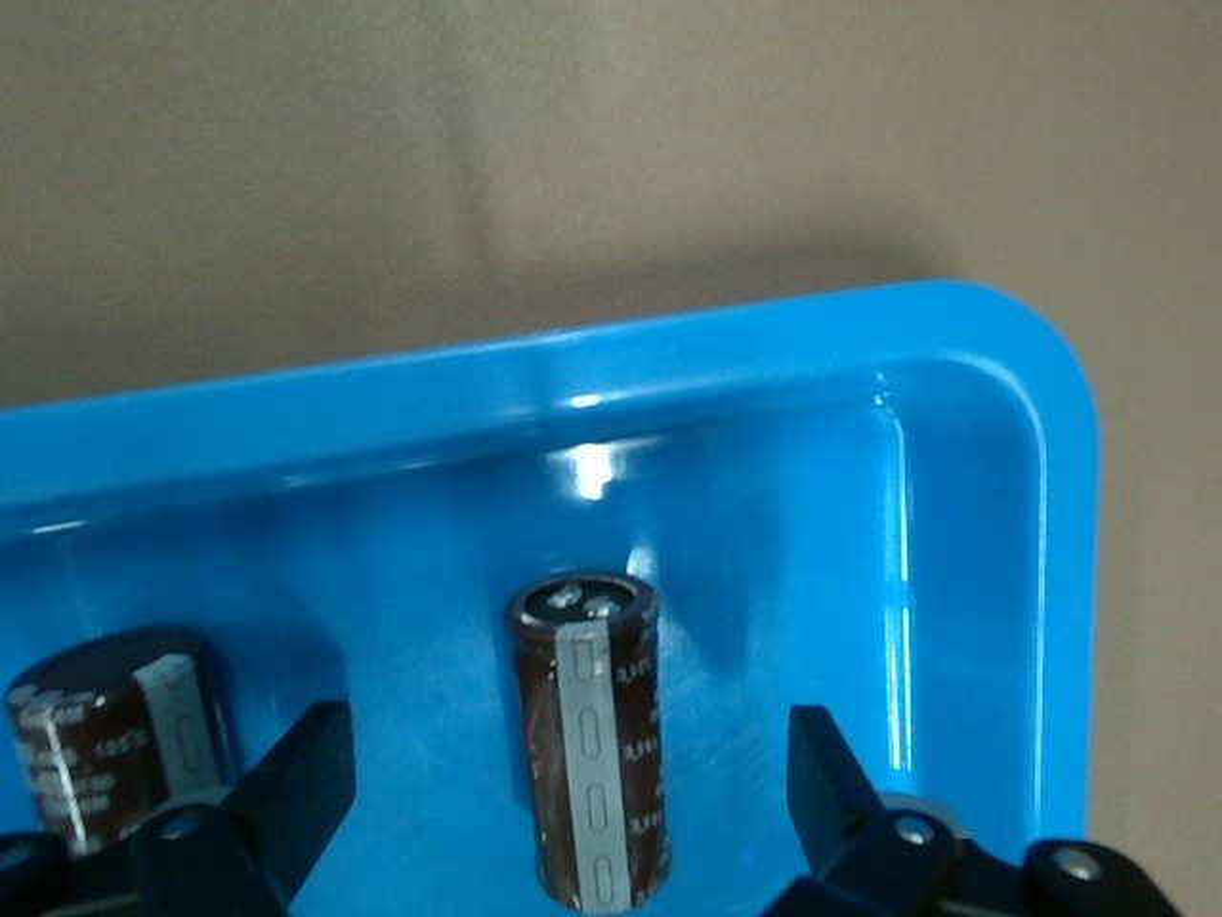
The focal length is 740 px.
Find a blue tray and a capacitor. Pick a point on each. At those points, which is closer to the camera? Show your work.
Blue tray: pixel (846, 478), depth ≈ 16.4 cm
Capacitor: pixel (583, 629), depth ≈ 13.0 cm
Comparison: 13.0 < 16.4
Closer: capacitor
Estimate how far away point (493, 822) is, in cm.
16.6
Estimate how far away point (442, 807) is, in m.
0.163
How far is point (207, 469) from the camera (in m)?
0.111
